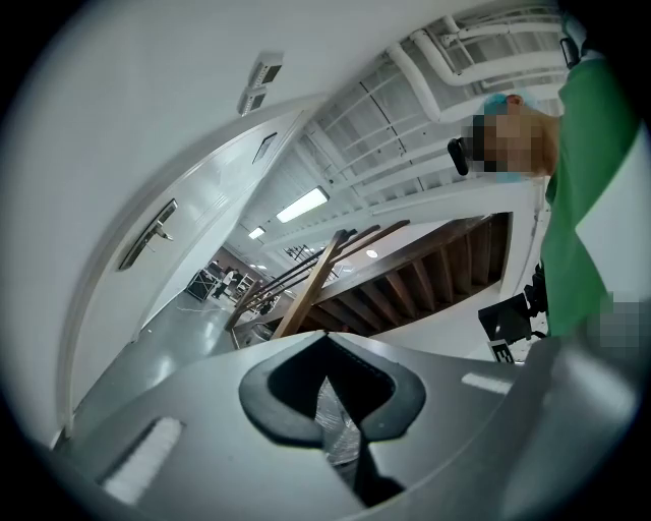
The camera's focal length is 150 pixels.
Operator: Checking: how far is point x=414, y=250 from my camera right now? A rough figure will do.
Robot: 1.3 meters
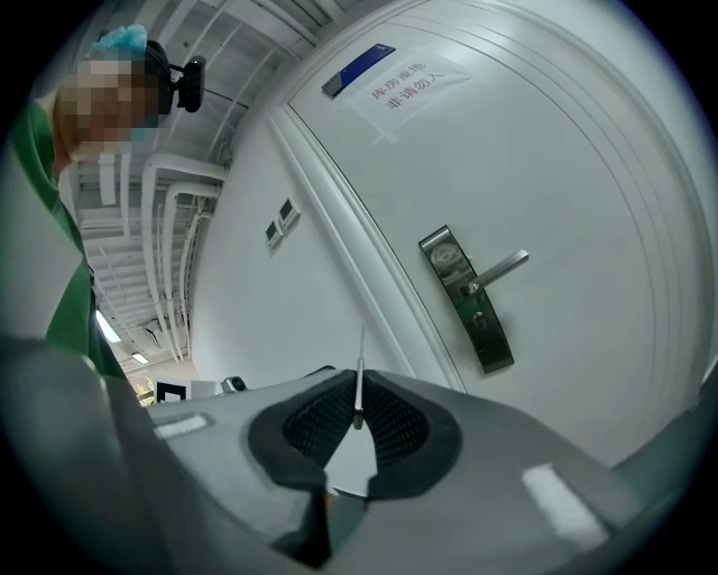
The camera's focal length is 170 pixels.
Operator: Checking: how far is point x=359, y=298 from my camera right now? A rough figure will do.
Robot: 0.4 meters
